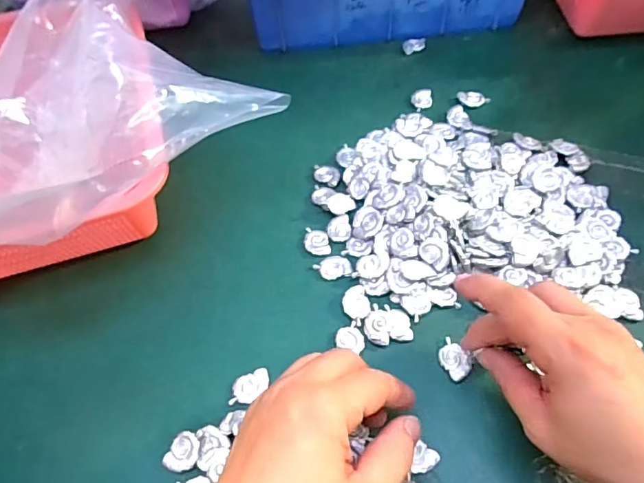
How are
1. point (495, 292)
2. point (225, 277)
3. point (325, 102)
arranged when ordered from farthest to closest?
point (325, 102)
point (225, 277)
point (495, 292)

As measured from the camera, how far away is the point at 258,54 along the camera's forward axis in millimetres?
501

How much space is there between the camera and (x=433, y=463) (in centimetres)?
27.3

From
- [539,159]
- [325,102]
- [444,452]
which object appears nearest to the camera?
[444,452]

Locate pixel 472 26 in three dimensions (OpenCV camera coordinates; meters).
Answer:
(0.155, -0.222, 0.494)

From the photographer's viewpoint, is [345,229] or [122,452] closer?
[122,452]

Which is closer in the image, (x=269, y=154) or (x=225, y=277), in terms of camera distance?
(x=225, y=277)

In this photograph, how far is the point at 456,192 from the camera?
36.4cm

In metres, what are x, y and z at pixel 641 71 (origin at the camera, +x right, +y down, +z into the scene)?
(0.301, -0.160, 0.451)

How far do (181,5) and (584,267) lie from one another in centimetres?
46.9

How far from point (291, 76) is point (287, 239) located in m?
0.20

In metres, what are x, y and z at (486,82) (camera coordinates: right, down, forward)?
(0.156, -0.151, 0.454)

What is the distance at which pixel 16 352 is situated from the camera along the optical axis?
1.090ft

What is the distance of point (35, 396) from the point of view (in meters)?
0.31

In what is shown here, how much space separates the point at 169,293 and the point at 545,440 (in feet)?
0.85

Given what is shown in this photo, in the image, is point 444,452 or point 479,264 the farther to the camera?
point 479,264

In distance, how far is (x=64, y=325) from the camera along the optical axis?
0.34m

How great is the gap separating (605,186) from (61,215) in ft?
1.29

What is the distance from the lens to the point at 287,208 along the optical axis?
15.18 inches

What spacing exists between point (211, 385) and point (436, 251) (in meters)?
0.18

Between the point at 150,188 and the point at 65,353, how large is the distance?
133mm

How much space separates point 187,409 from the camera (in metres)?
0.30

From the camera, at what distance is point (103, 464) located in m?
0.28
